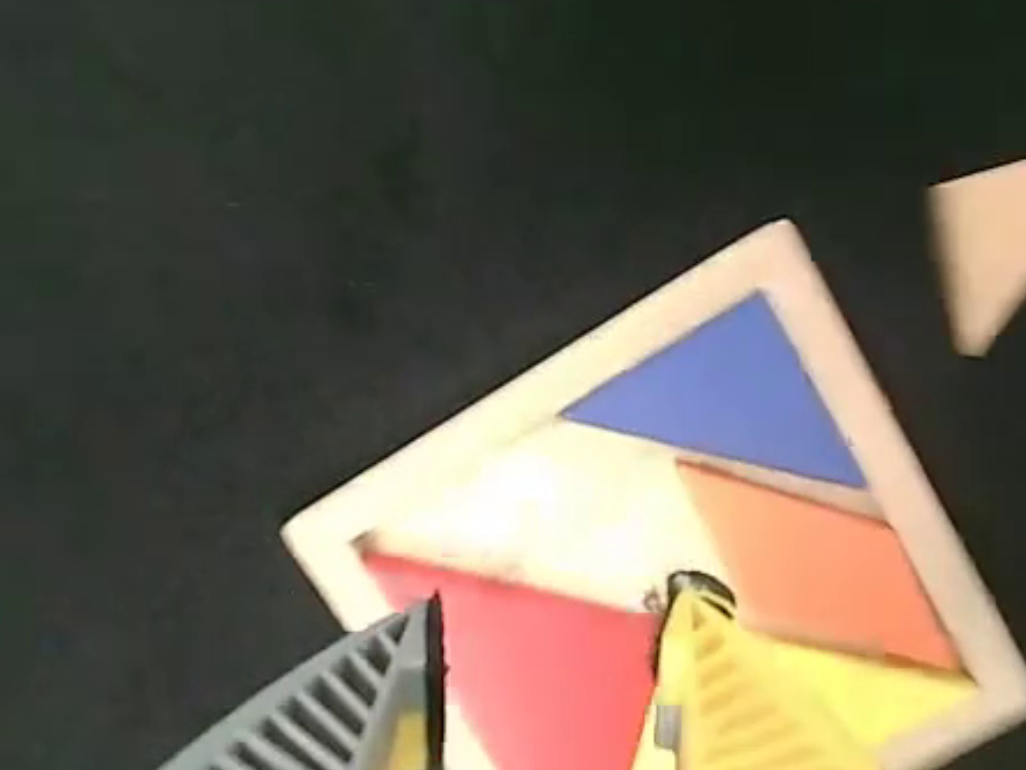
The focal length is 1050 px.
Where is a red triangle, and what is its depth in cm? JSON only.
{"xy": [548, 669], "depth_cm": 22.9}
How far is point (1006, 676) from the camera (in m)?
0.227
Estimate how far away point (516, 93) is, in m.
0.198
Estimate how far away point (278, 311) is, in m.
0.214
